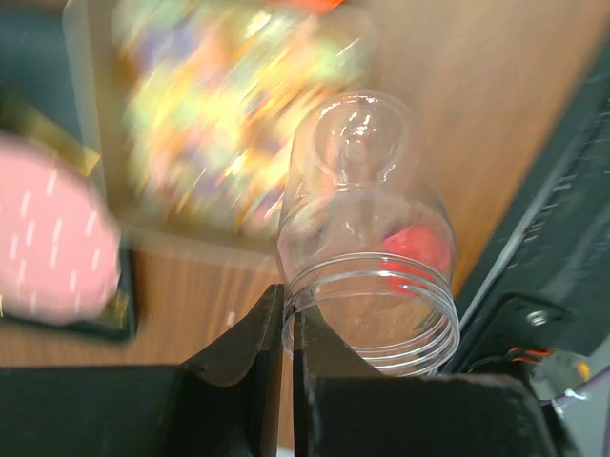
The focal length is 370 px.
Q1. At what distance from the camera does the surface at (296, 118) appear? Measure in cm.
A1. 29.2 cm

Q2. how far between the surface at (89, 82) and the surface at (539, 316)
Measure in cm.
A2. 46.3 cm

Q3. Find the depth of the surface at (539, 316). Measure in cm.
A3. 36.7 cm

Q4. Could you estimate how far the surface at (89, 82) is from the camera? Measure in cm.
A4. 29.8 cm

Q5. How far does the surface at (146, 151) lie from the point of view of this shot? Measure in cm.
A5. 32.2 cm

Q6. The surface at (296, 118) and the surface at (146, 151): distance? Measure in cm.
A6. 13.7 cm

Q7. how far apart the surface at (567, 369) and the surface at (216, 248)
Measure in cm.
A7. 39.6 cm

